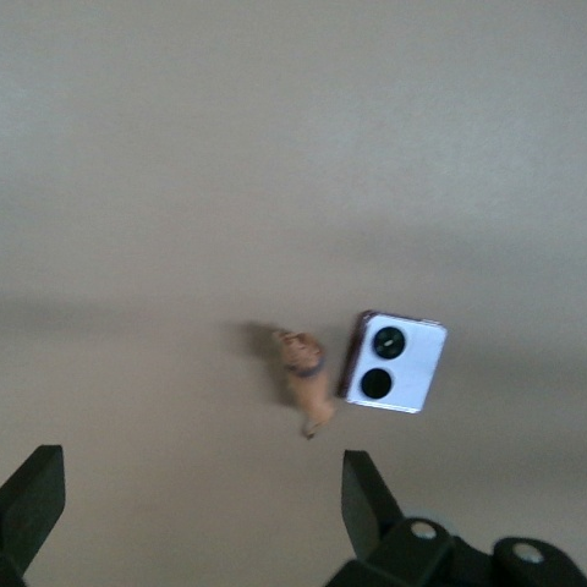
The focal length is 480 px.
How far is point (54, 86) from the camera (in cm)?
35.8
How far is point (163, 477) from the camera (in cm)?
44.9
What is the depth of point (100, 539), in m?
0.460
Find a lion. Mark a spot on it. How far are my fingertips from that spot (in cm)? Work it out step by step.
Where the fingertips would meet: at (203, 478), depth ≈ 16.4 cm
Lion: at (306, 377), depth ≈ 36.7 cm
Ahead = object depth − fingertip depth = 36.7 − 16.4 = 20.3 cm
Right of the fingertips ≈ 6.6 cm
Down from the fingertips ≈ -0.1 cm
Straight-line distance = √(ahead² + right² + down²) = √(20.3² + 6.6² + (-0.1)²) = 21.3 cm
